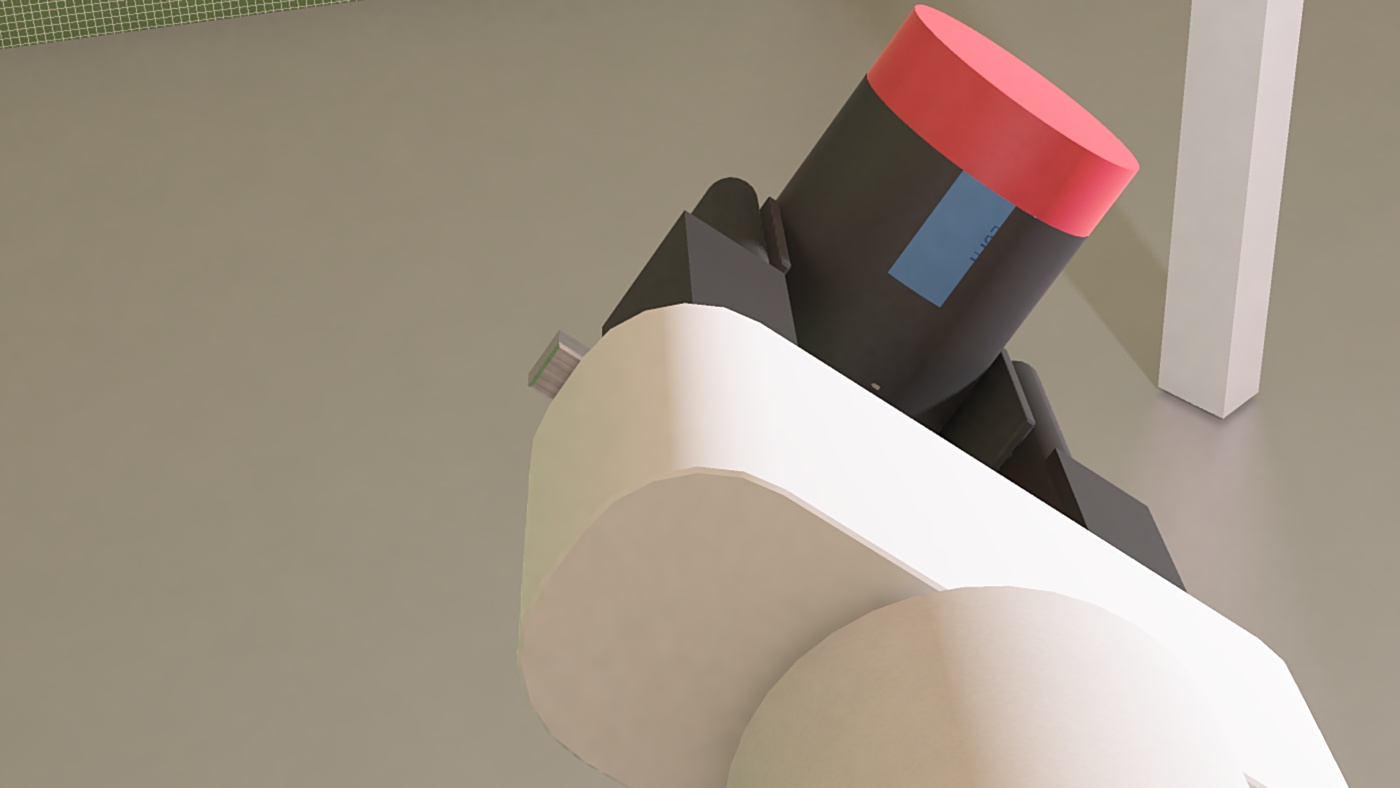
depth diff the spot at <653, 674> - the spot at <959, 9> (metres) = -2.30
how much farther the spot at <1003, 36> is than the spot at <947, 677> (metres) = 2.28
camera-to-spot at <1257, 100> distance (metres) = 1.92
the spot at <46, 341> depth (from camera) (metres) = 2.23
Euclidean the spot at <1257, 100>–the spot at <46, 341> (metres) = 0.99
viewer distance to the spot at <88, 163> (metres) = 2.45
